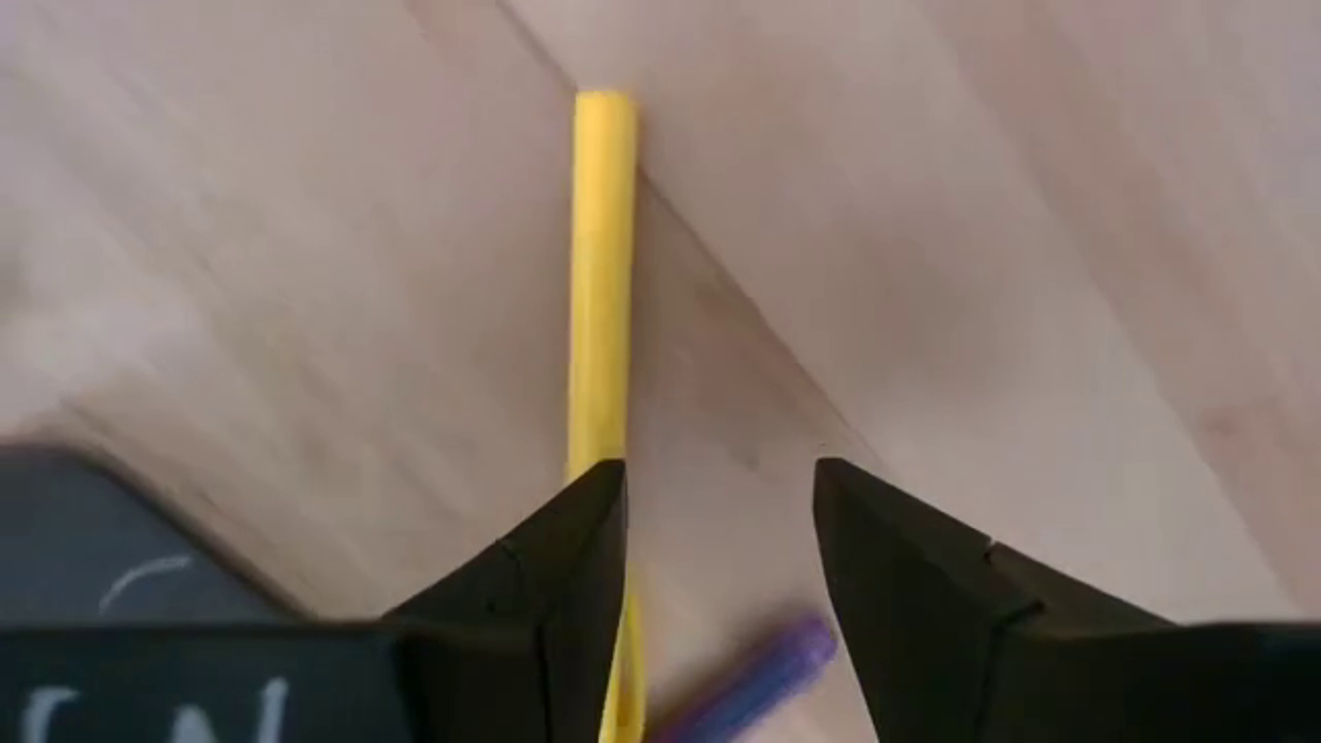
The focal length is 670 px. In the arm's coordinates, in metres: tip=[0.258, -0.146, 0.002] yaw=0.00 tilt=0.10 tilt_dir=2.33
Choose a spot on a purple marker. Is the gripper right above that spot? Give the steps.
Purple marker: at (754, 682)
Where the gripper would land: (726, 463)
Offset right in the picture ≈ 0.007 m
Offset up in the picture ≈ -0.048 m
Picture right, in the arm's axes = (cos(yaw), sin(yaw)) = (cos(0.00), sin(0.00)) = (1.000, 0.000)
Picture up, in the arm's axes = (-sin(yaw), cos(yaw)) = (0.000, 1.000)
Move = offset right × picture right + offset up × picture up = 0.007 × (1.000, 0.000) + (-0.048) × (0.000, 1.000) = (0.007, -0.048) m
New position = tip + move = (0.258, -0.146) + (0.007, -0.048) = (0.265, -0.194) m
Distance to move = √(0.007² + (-0.048)²) = 0.049 m
Lined up (within 0.02 m)? 0.049 ≥ 0.02, so no
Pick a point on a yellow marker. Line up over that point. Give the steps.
Yellow marker: at (601, 269)
Where the gripper would land: (726, 463)
Offset right in the picture ≈ -0.020 m
Offset up in the picture ≈ 0.036 m
Picture right, in the arm's axes = (cos(yaw), sin(yaw)) = (cos(0.00), sin(0.00)) = (1.000, 0.000)
Picture up, in the arm's axes = (-sin(yaw), cos(yaw)) = (0.000, 1.000)
Move = offset right × picture right + offset up × picture up = -0.020 × (1.000, 0.000) + 0.036 × (0.000, 1.000) = (-0.020, 0.036) m
New position = tip + move = (0.258, -0.146) + (-0.020, 0.036) = (0.238, -0.110) m
Distance to move = √((-0.020)² + 0.036²) = 0.041 m
Lined up to begin with (within 0.02 m)? 0.041 ≥ 0.02, so no
